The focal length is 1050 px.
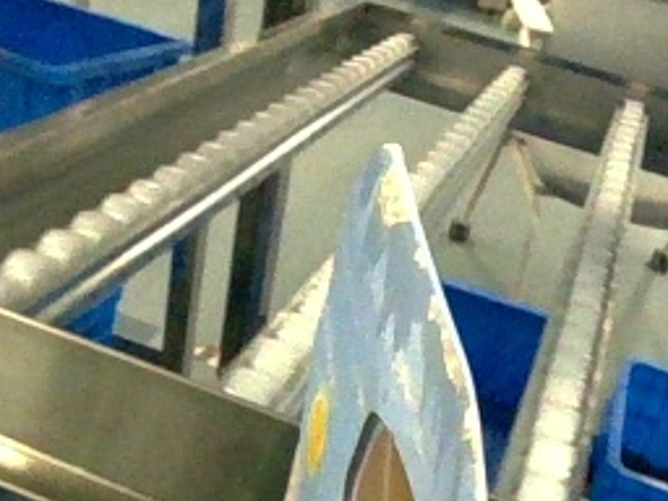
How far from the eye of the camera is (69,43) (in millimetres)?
1382

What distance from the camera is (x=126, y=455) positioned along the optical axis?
49.6 cm

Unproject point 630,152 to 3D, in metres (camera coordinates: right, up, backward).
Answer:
(0.303, 0.100, -1.073)

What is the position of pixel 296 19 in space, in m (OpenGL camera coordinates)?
(-0.040, 0.245, -1.123)

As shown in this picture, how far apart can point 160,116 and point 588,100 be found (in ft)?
1.998

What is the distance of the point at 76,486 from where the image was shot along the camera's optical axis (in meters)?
0.510

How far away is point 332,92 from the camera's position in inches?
39.95

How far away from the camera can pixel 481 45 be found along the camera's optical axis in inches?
50.23

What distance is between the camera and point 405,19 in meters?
1.295

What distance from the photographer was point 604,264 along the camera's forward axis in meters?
0.856

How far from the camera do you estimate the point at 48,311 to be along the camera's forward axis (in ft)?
1.941

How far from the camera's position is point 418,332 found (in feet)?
0.359

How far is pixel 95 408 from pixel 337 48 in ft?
2.574

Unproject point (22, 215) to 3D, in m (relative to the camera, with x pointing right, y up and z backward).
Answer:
(-0.203, 0.022, -0.680)
